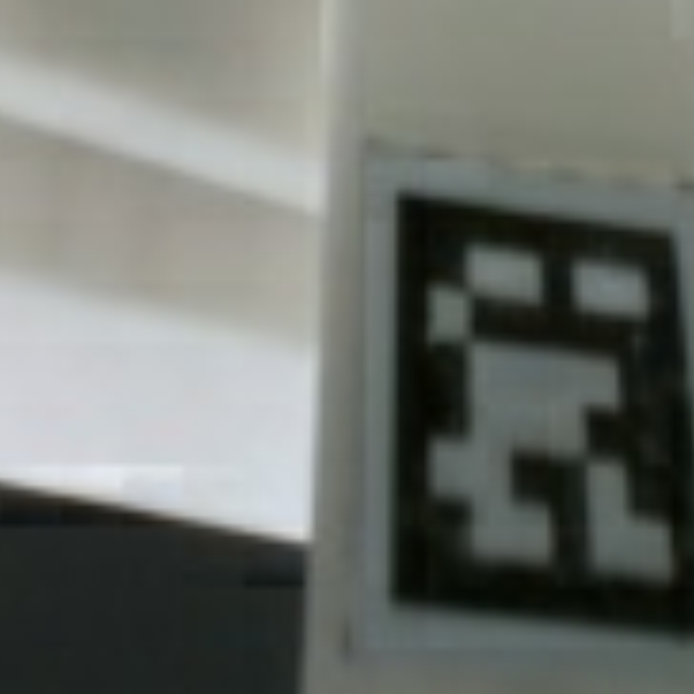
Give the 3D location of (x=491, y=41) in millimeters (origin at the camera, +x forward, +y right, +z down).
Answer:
(88, 11, -13)

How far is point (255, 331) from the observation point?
0.434ft

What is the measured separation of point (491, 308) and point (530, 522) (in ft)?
0.03

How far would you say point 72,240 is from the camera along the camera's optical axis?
0.13m

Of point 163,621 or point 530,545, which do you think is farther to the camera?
point 163,621

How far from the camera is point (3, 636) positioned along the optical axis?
0.21 metres

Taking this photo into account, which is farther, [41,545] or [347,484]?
[41,545]

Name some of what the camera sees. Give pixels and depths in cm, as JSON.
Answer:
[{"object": "leg", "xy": [537, 469], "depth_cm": 7.2}]

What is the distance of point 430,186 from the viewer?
3.21 inches

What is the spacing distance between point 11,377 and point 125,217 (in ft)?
0.05

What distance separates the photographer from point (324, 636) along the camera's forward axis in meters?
0.07

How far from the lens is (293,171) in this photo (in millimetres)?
121

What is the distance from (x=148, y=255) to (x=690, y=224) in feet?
0.22

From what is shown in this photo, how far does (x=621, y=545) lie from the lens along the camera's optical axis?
70mm

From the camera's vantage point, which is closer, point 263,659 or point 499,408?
point 499,408

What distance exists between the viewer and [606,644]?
0.219 ft

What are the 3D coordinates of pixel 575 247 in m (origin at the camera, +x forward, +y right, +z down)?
(0.080, 0.015, -0.004)
